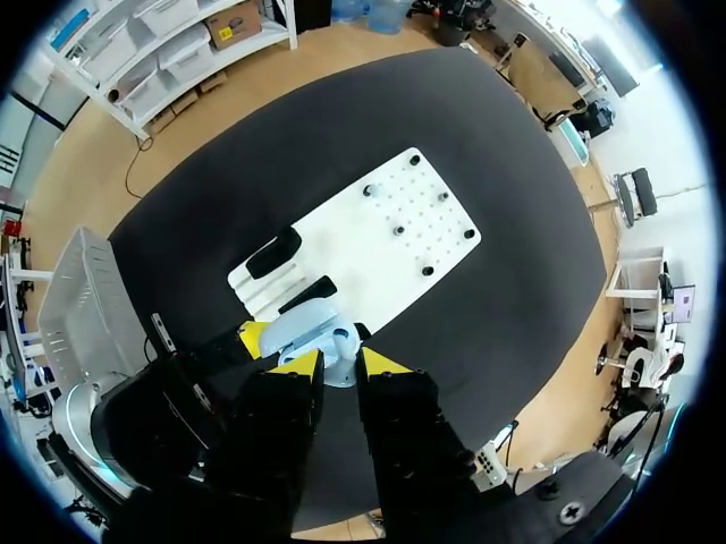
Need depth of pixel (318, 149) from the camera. 28.8 cm
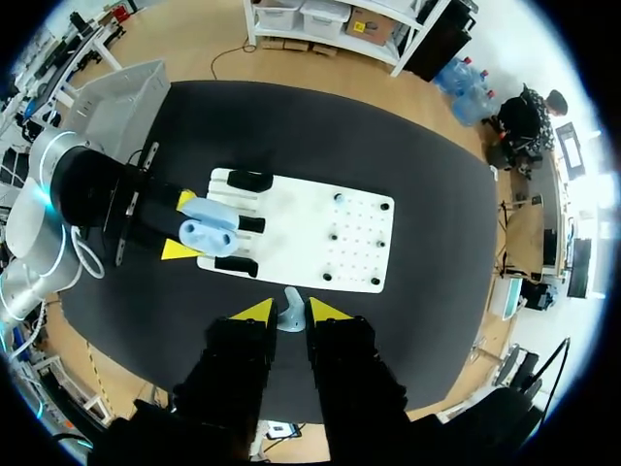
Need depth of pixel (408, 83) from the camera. 118.9 cm
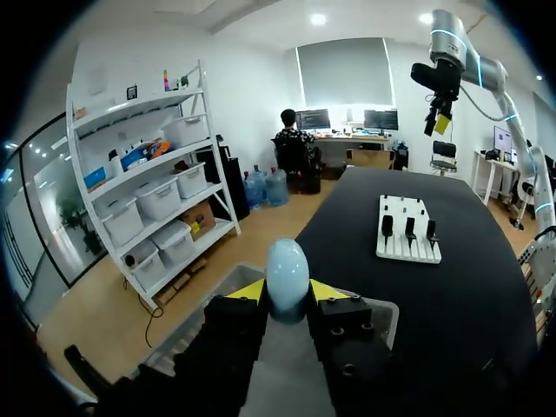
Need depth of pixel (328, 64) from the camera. 233.9 cm
